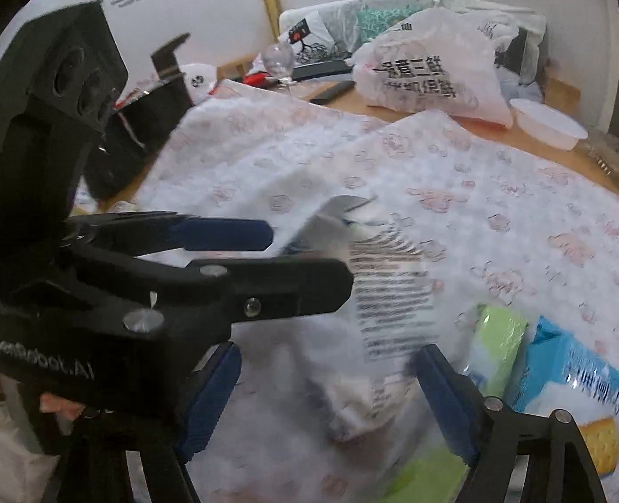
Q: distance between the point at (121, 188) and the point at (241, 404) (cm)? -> I'd say 46.9 cm.
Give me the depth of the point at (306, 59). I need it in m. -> Around 1.495 m.
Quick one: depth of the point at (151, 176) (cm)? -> Approximately 36.2 cm.
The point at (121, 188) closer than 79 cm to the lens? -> Yep.
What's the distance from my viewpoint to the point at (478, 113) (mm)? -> About 280 mm from the camera.
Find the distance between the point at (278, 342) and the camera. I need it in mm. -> Roughly 155 mm.
